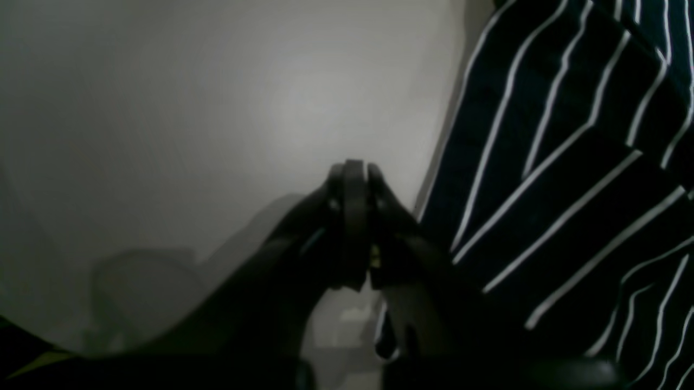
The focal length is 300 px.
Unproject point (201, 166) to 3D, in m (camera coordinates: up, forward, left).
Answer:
(0.017, 0.160, 0.082)

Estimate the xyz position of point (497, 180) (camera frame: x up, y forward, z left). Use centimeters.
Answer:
(1.0, 16.0, -7.9)

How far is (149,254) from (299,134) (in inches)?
4.02

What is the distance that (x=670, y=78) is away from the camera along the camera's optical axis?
0.16 meters

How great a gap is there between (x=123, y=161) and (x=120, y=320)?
0.276ft

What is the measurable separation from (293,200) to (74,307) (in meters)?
0.13

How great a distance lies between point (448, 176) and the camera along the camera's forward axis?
15.9cm

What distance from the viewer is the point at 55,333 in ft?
0.49

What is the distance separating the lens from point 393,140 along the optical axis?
16.3 centimetres

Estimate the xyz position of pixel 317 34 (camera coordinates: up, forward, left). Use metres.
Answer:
(0.093, 0.168, 0.020)

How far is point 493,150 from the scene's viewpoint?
16.0cm

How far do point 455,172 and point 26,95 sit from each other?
0.790 feet

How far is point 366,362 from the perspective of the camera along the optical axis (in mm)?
158

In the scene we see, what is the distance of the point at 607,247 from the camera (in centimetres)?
15.8

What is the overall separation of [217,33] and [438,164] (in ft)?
0.47

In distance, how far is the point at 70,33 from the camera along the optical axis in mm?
163

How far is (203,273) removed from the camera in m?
0.16

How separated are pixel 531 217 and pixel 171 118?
8.02 inches
